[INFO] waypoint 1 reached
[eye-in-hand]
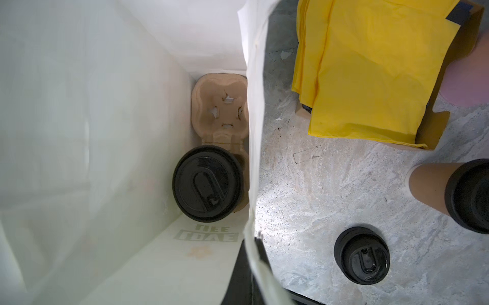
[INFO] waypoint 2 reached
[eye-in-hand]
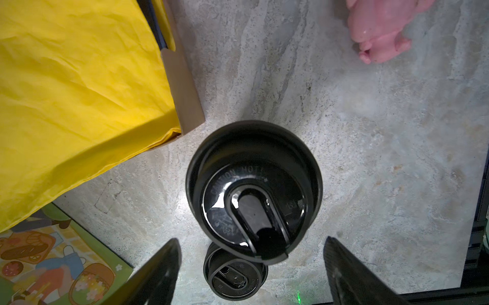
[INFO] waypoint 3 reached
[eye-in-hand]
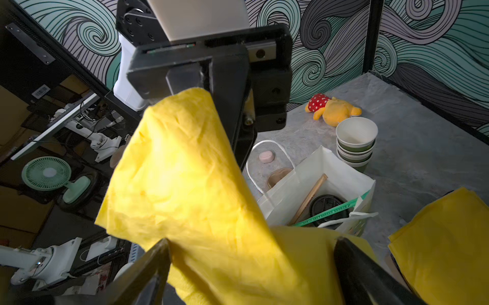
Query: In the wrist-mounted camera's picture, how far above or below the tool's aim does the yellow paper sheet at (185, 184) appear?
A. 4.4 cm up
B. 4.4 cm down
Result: A. 4.4 cm up
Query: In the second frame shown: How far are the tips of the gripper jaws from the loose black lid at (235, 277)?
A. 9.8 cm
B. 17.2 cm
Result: B. 17.2 cm
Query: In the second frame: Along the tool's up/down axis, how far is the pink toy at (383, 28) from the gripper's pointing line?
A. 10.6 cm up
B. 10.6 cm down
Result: A. 10.6 cm up
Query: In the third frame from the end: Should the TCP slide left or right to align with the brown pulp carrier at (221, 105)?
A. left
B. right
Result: A. left
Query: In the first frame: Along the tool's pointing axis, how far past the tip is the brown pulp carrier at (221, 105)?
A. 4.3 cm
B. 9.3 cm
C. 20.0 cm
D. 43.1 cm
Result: C. 20.0 cm
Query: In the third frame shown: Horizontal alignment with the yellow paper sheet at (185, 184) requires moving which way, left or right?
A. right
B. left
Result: B. left
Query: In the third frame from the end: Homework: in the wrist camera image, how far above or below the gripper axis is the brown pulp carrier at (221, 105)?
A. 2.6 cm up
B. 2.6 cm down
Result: A. 2.6 cm up
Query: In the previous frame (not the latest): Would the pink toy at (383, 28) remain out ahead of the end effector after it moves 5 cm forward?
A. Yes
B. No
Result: A. Yes
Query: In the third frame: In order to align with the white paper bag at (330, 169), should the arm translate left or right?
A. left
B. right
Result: B. right
